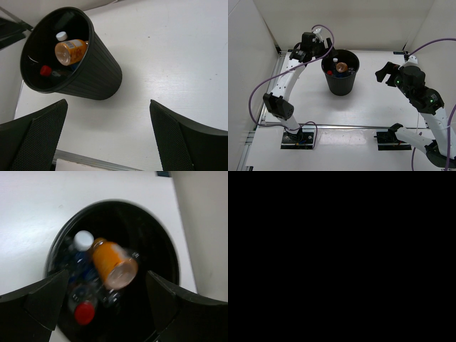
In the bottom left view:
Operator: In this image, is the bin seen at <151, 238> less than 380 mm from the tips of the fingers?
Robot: Yes
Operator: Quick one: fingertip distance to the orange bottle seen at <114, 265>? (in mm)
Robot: 92 mm
